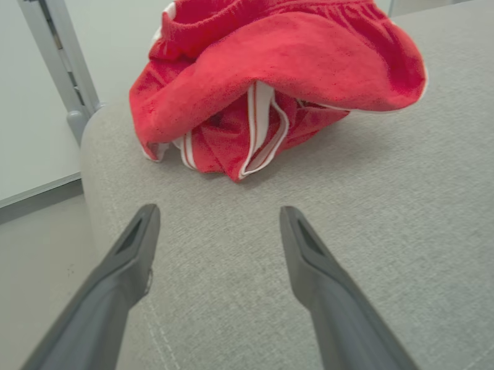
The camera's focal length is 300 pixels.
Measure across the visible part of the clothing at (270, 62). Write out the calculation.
True size ~ 21.6 cm
Edges: (134, 123), (383, 12)
Size in pixels = sqrt((383 - 134)**2 + (123 - 12)**2) = 273 px
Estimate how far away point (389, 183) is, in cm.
22.8
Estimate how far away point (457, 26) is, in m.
0.459
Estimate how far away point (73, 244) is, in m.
0.703
